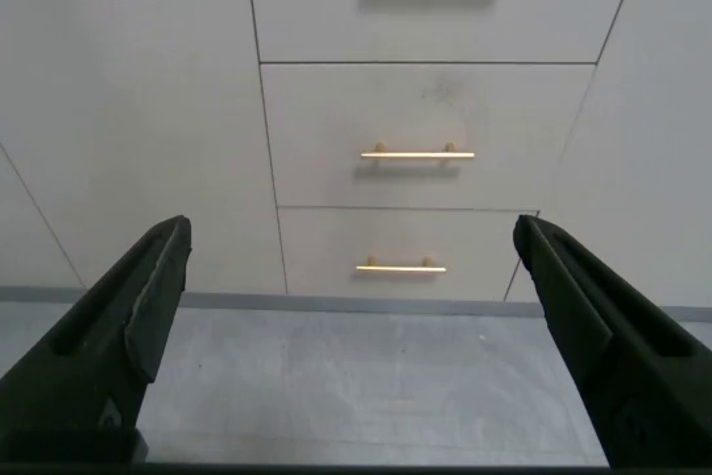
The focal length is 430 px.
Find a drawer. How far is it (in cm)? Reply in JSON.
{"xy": [491, 107], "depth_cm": 54.0}
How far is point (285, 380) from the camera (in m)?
0.782
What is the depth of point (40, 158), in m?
0.634
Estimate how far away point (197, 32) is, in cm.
50.2
